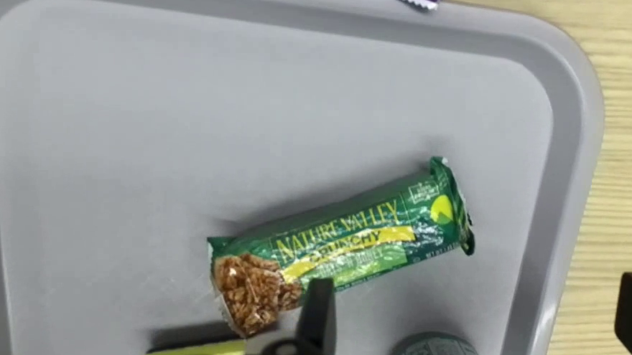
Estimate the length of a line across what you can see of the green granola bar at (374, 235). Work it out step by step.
Real size ≈ 12.7 cm
Opposite edges: (217, 292), (464, 203)
Size in the image = √((464 − 217)² + (292 − 203)²) = 263 px
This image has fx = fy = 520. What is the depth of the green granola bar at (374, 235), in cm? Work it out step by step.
Distance from the camera = focal length × real size ÷ size in the image = 520 × 12.7 ÷ 263 = 25.1 cm
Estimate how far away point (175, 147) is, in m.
0.25
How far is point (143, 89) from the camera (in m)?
0.24
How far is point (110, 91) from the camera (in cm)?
23.6
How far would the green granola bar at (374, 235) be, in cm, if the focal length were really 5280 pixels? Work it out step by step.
Distance from the camera = focal length × real size ÷ size in the image = 5280 × 12.7 ÷ 263 = 255.0 cm
